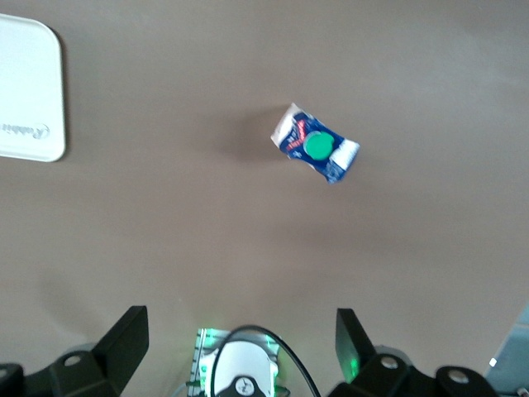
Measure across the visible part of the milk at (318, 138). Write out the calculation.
Real size ≈ 5.0 cm
Edges: (304, 160), (326, 126)
Size in the image = √((326 - 304)² + (160 - 126)²) = 40 px
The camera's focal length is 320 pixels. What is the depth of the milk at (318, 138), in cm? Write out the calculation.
Distance from the camera = focal length · real size / size in the image = 320 · 5.0 / 40 = 40.0 cm
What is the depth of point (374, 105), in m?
0.57
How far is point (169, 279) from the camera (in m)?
0.66
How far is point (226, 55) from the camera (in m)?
0.53
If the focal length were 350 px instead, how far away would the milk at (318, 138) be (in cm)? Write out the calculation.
Distance from the camera = focal length · real size / size in the image = 350 · 5.0 / 40 = 43.8 cm
